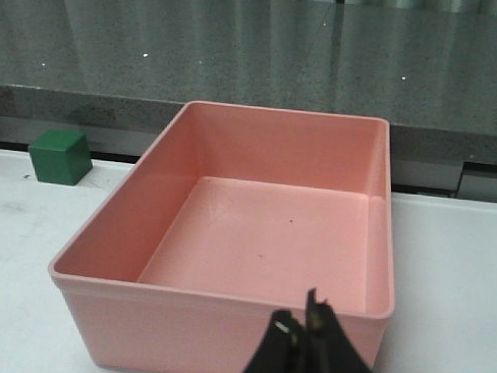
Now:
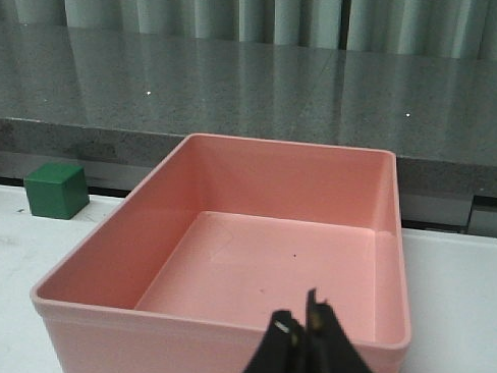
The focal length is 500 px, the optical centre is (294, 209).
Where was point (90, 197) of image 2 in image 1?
[92, 162]
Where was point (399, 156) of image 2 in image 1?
[393, 124]
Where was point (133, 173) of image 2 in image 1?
[133, 138]
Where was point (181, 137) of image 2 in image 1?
[180, 104]
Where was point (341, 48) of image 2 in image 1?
[339, 1]
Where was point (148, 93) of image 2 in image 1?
[145, 55]
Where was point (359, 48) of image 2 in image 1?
[357, 1]
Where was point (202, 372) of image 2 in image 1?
[206, 337]
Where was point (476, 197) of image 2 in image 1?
[466, 163]
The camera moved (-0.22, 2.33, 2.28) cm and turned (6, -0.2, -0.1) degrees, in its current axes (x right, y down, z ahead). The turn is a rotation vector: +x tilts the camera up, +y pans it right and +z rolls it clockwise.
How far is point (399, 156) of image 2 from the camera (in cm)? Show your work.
Same point in image 1: (393, 124)
Lens distortion: small
Corrected for the turn = (393, 124) rotated by (-6, 0.2, 0.1) degrees = (394, 177)
Disparity in y = 177 - 156 = 21 px
Pixels from centre = 177 - 209 = -32 px
Depth = (focal length * move down - pixels from centre * move ahead) / disparity = (500 * 2.33 - (-32) * 2.28) / 21 = (1165 - (-72.96)) / 21 = 1237.96 / 21 = 59.0 cm
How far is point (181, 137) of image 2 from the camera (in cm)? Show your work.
Same point in image 1: (180, 104)
Lens distortion: small
Corrected for the turn = (180, 104) rotated by (-6, 0.2, 0.1) degrees = (184, 158)
Disparity in y = 158 - 137 = 21 px
Pixels from centre = 158 - 209 = -51 px
Depth = (focal length * move down - pixels from centre * move ahead) / disparity = (500 * 2.33 - (-51) * 2.28) / 21 = (1165 - (-116.28)) / 21 = 1281.28 / 21 = 61.0 cm
